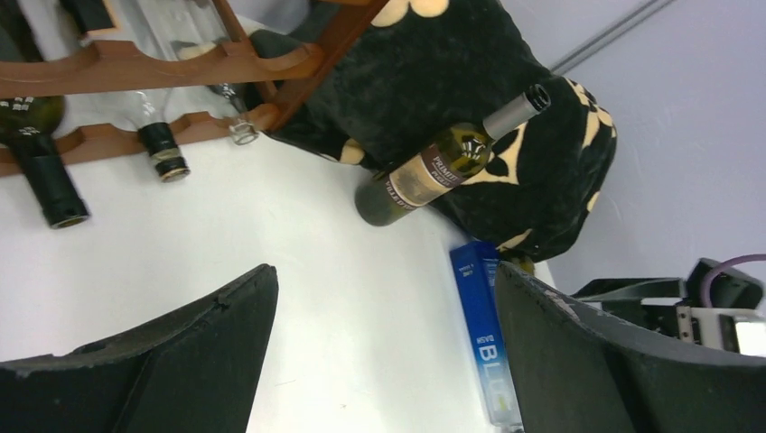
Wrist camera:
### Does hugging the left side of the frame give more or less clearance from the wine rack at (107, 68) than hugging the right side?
less

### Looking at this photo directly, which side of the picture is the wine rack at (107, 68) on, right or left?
left

